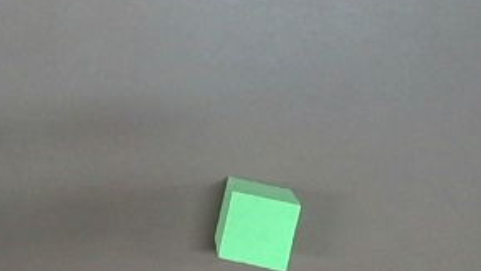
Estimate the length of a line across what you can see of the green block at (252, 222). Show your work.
Real size ~ 6.5 cm
Endpoints: (221, 216), (295, 232)
Size in pixels = sqrt((295 - 221)**2 + (232 - 216)**2) = 76 px
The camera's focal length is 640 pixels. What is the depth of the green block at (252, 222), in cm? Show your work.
Depth = focal length * real size / size in pixels = 640 * 6.5 / 76 = 54.7 cm
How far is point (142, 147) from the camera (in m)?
0.60
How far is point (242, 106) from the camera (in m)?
0.60
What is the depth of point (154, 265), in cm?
60.6
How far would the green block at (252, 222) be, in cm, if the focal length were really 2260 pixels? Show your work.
Depth = focal length * real size / size in pixels = 2260 * 6.5 / 76 = 193.3 cm
